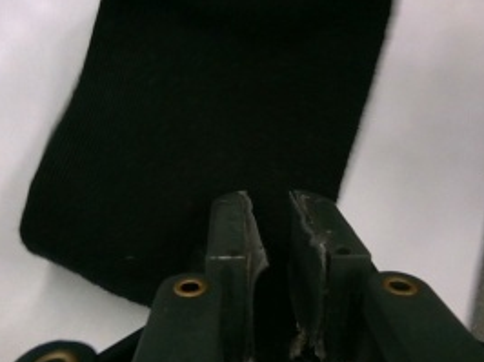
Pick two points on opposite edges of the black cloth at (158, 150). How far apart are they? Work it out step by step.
Real size ≈ 9.1 cm
Endpoints: (57, 129), (338, 188)
Size in pixels = √((338 − 57)² + (188 − 129)²) = 287 px
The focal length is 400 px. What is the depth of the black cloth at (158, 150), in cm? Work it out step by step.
Depth = focal length × real size / size in pixels = 400 × 9.1 / 287 = 12.7 cm
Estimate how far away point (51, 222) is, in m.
0.103
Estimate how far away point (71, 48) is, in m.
0.150
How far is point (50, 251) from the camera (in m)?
0.112
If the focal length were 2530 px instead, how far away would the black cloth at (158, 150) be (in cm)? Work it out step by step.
Depth = focal length × real size / size in pixels = 2530 × 9.1 / 287 = 80.2 cm
